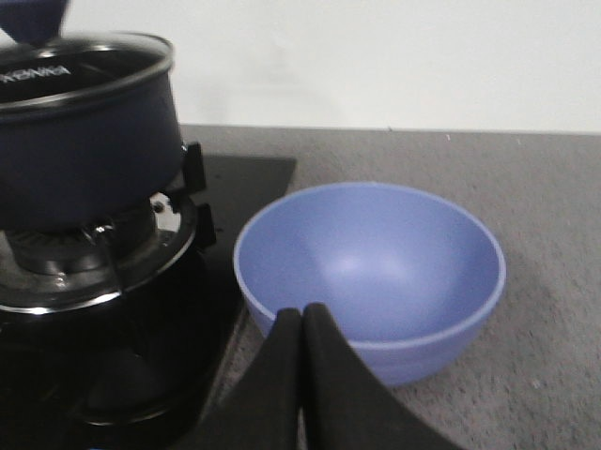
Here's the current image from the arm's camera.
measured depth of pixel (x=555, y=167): 47.8 cm
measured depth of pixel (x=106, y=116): 27.6 cm
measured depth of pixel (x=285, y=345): 9.2 cm
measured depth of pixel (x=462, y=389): 26.4 cm
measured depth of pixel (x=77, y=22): 55.8 cm
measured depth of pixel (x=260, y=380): 8.0 cm
